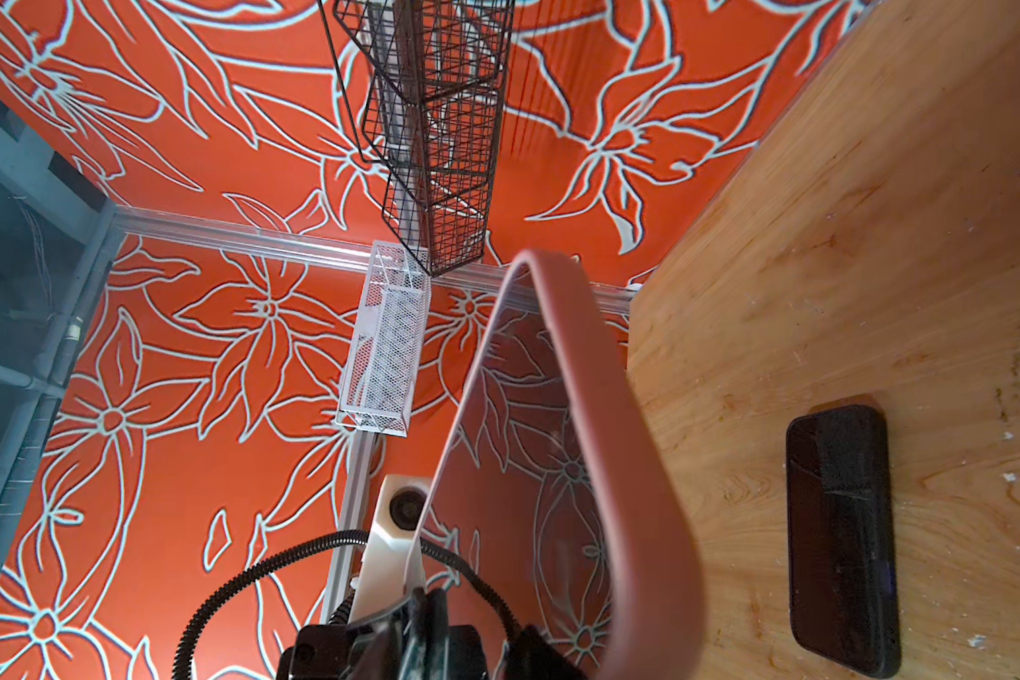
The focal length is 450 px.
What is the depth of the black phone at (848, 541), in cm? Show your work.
Actual size ≈ 6.8 cm
Edge pixels: (788, 546), (893, 539)
Size in pixels = √((893 - 788)² + (546 - 539)²) = 105 px
Distance from the camera = focal length × actual size / size in pixels = 450 × 6.8 / 105 = 29.1 cm
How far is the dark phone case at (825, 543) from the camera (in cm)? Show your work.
Actual size ≈ 6.8 cm
Edge pixels: (789, 546), (893, 540)
Size in pixels = √((893 - 789)² + (546 - 540)²) = 104 px
Distance from the camera = focal length × actual size / size in pixels = 450 × 6.8 / 104 = 29.4 cm
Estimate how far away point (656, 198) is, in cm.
60.4
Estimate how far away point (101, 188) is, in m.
0.767
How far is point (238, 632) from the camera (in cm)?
68.4
